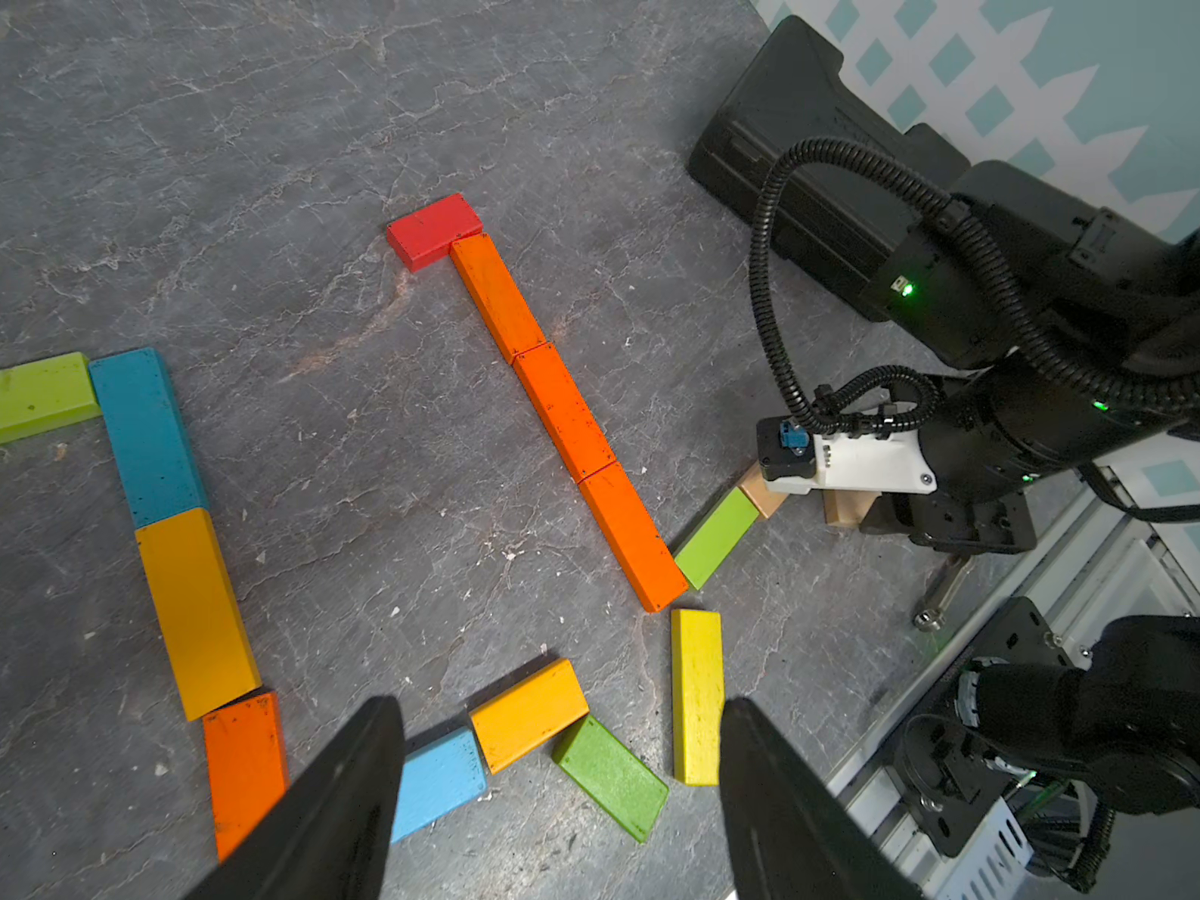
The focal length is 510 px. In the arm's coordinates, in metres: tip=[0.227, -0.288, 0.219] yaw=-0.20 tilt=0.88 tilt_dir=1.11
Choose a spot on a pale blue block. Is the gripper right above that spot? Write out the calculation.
Pale blue block: pixel (441, 780)
Where the gripper would land: (446, 679)
Gap right in the image ≈ 0.000 m
Gap up in the image ≈ -0.043 m
Image right, in the arm's axes = (cos(yaw), sin(yaw)) = (cos(-0.20), sin(-0.20)) = (0.980, -0.199)
Image up, in the arm's axes = (-sin(yaw), cos(yaw)) = (0.199, 0.980)
Move = gap right × image right + gap up × image up = 0.000 × (0.980, -0.199) + (-0.043) × (0.199, 0.980) = (-0.009, -0.042) m
Target = tip + move = (0.227, -0.288) + (-0.009, -0.042) = (0.218, -0.330) m
Length of the move = √((-0.009)² + (-0.042)²) = 0.043 m
Lined up (within 0.02 m)? 0.043 ≥ 0.02, so no
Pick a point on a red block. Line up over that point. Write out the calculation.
Red block: pixel (422, 234)
Where the gripper would land: (446, 679)
Gap right in the image ≈ -0.037 m
Gap up in the image ≈ 0.262 m
Image right, in the arm's axes = (cos(yaw), sin(yaw)) = (cos(-0.20), sin(-0.20)) = (0.980, -0.199)
Image up, in the arm's axes = (-sin(yaw), cos(yaw)) = (0.199, 0.980)
Move = gap right × image right + gap up × image up = -0.037 × (0.980, -0.199) + 0.262 × (0.199, 0.980) = (0.016, 0.264) m
Target = tip + move = (0.227, -0.288) + (0.016, 0.264) = (0.243, -0.024) m
Length of the move = √(0.016² + 0.264²) = 0.264 m
Lined up already (within 0.02 m)? 0.264 ≥ 0.02, so no
